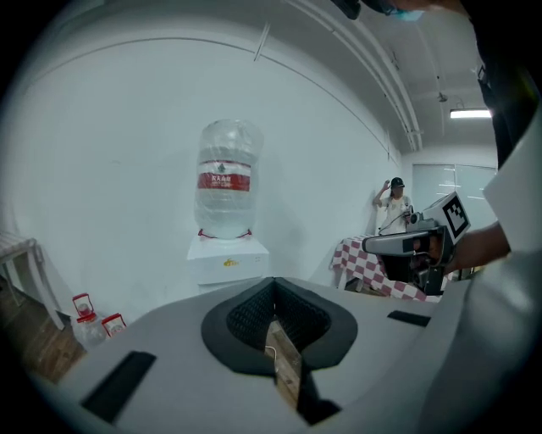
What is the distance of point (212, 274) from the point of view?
14.87 inches

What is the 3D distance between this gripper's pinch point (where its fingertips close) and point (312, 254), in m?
0.97

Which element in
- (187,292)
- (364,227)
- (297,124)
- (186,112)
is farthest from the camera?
(364,227)

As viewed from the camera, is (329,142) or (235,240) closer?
(235,240)

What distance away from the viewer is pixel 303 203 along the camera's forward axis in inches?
33.75

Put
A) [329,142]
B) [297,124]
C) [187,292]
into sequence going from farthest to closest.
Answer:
[329,142] > [297,124] > [187,292]

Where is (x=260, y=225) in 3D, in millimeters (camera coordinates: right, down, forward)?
(-66, 51, 733)

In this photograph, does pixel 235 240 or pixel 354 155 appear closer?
pixel 235 240

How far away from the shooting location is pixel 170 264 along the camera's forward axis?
0.53 metres

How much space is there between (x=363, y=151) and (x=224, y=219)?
1.61 metres

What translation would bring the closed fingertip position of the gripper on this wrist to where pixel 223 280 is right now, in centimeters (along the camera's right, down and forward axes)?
(-17.3, 16.7, 29.0)

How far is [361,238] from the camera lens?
1.09 m

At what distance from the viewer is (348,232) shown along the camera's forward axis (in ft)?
3.92

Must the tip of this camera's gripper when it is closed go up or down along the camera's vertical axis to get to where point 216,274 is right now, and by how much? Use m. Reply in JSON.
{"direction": "down", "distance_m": 0.135}

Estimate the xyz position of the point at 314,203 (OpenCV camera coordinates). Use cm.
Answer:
(31.2, -10.3, 90.5)

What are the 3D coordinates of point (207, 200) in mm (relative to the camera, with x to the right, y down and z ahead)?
(-219, -56, 403)

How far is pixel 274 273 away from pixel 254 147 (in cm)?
76.2

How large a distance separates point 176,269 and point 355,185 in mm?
1579

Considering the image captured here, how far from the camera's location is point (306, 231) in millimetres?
908

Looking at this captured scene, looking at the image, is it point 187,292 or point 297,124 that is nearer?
point 187,292

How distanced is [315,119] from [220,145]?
0.83m

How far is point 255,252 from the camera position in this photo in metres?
0.45

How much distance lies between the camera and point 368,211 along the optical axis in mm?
1377

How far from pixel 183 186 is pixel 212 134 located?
286mm

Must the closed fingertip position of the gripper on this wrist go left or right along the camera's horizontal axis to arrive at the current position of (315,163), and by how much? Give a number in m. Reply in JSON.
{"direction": "right", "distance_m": 0.307}

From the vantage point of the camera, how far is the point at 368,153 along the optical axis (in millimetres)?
1249

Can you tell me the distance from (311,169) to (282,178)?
0.25 meters
